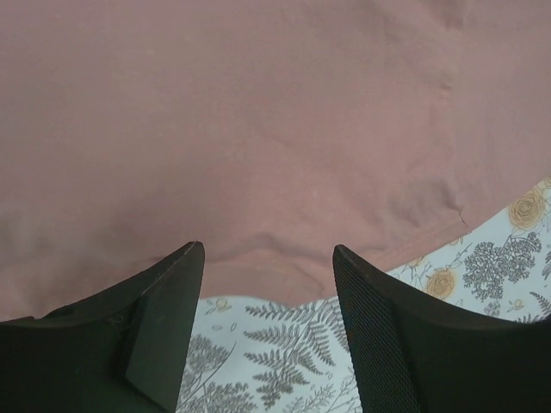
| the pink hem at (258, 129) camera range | 233 millimeters |
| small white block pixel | not in view |
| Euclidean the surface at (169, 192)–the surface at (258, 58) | 108 millimeters |
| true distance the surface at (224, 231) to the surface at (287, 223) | 47 millimeters |
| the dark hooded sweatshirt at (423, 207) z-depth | dark hooded sweatshirt not found |
